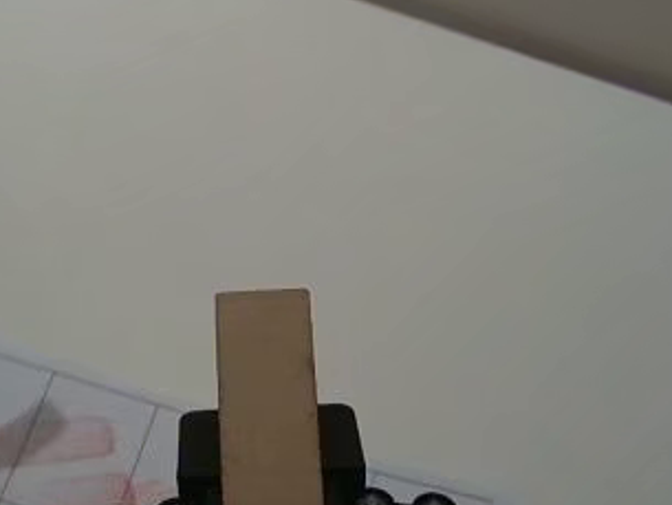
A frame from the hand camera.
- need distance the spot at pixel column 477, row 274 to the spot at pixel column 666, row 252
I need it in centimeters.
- approx 7 centimeters
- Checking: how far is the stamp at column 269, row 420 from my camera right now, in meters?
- 0.16 meters.
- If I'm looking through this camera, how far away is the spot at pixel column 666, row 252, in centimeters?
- Around 30 centimeters.
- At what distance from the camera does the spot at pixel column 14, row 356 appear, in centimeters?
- The depth is 26 centimeters.
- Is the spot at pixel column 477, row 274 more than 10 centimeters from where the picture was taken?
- Yes.
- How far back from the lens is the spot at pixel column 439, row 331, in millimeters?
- Depth: 278 millimeters.
